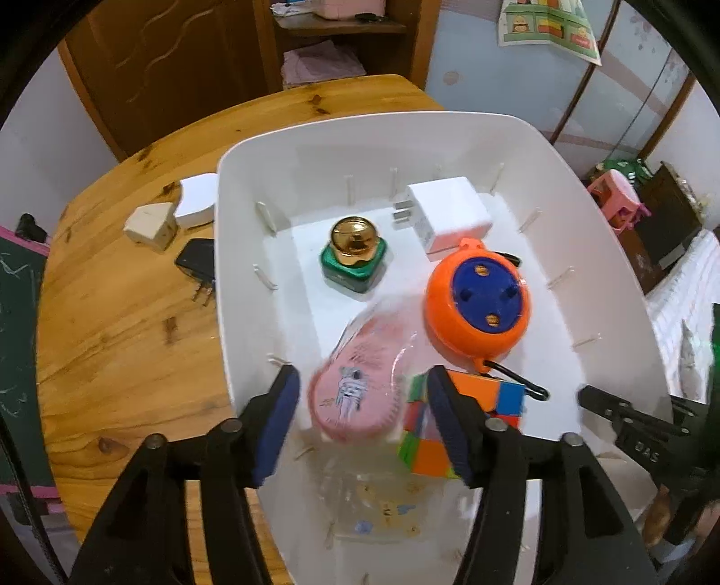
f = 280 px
Question: I'm trying to figure out if the spot at 142,269 or the spot at 372,507 is closer to the camera. Which? Answer in JSON.
Answer: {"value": "spot at 372,507"}

Question: Estimate the depth separation of the spot at 489,132 relative to the spot at 449,425. Measure in centimetres. Round it. Answer in JSON.
Answer: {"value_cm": 10}

Question: Report the depth value at the spot at 398,196. Measure in centimetres. Round it. Answer in JSON.
Answer: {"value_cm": 23}

Question: Find the distance between the spot at 449,425 and the spot at 137,379. Measure in centimetres. Round it. Answer in JSON.
Answer: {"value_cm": 23}

Question: From the spot at 372,507, how far is the spot at 398,196 (centimetres)? Round it. Answer in JSON.
Answer: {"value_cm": 23}

Question: Can you measure the spot at 489,132 to the spot at 591,311 (centimetres)? Round it. Answer in JSON.
Answer: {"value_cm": 16}

Question: Report the depth value at the spot at 591,311. Measure in centimetres. Round it. Answer in JSON.
Answer: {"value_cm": 16}

